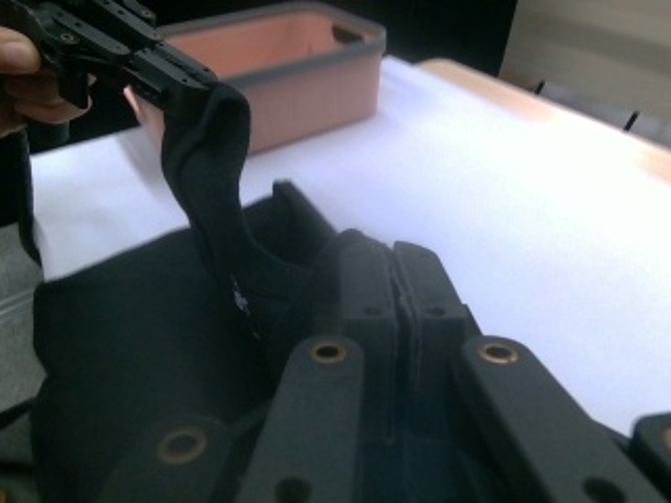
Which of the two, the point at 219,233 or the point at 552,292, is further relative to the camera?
the point at 552,292

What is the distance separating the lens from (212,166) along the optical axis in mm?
249

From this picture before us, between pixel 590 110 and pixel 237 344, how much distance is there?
210.1 cm

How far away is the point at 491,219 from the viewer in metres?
0.38

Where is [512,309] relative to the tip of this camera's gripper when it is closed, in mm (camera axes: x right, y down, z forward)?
(111, 33, 197)

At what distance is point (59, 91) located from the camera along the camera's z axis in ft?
0.81

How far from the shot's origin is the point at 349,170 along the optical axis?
449 millimetres

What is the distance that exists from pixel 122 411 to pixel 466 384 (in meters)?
0.26

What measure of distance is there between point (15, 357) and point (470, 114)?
120.8cm

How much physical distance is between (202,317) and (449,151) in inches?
11.73

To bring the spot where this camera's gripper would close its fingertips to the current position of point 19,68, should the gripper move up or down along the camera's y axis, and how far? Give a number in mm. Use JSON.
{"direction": "up", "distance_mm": 97}

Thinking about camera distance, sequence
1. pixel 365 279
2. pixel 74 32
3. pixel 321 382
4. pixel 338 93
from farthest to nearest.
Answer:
pixel 338 93 → pixel 74 32 → pixel 365 279 → pixel 321 382

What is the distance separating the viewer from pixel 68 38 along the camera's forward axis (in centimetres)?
22.0

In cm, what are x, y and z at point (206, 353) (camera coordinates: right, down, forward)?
(-8.3, 6.6, 29.5)

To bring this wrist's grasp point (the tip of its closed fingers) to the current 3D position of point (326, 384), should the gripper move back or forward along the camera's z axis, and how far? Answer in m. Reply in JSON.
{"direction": "back", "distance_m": 0.050}

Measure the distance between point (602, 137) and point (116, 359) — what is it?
54.0cm

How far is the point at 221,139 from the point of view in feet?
0.80

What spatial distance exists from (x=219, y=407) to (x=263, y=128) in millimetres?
287

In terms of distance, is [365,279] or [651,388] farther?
[651,388]

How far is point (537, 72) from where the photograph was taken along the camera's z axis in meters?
1.61

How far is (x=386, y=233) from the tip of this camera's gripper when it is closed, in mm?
267

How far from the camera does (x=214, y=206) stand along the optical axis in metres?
0.25

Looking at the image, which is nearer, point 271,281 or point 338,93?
point 271,281

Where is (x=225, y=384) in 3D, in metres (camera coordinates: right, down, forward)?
(-0.067, 0.081, 0.277)

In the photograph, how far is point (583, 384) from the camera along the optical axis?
26.4 cm

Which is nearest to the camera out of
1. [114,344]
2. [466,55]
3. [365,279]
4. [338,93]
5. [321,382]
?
[321,382]

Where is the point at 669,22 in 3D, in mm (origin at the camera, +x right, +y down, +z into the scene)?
(927, -636, 1233)
